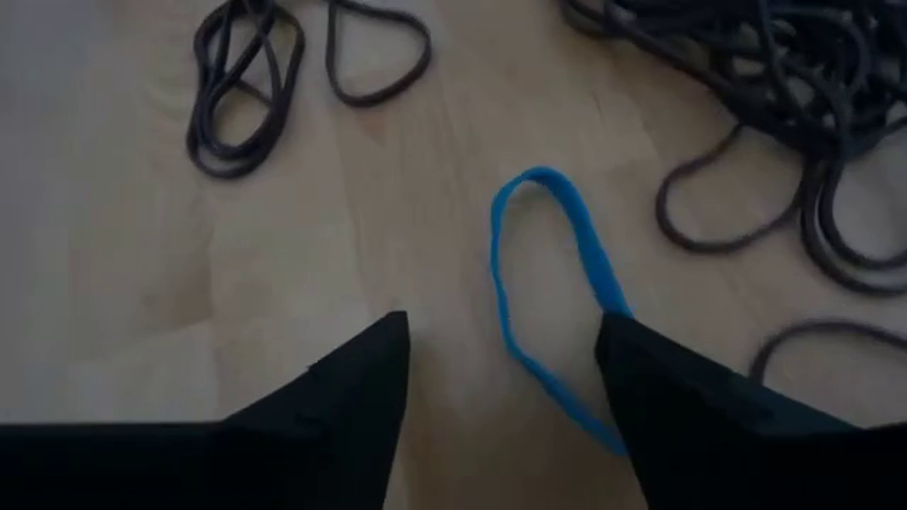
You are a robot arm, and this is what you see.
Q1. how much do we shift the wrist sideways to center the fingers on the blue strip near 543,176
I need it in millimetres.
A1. 12mm to the right.

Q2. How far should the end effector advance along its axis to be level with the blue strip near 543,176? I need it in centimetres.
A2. 2.3cm.

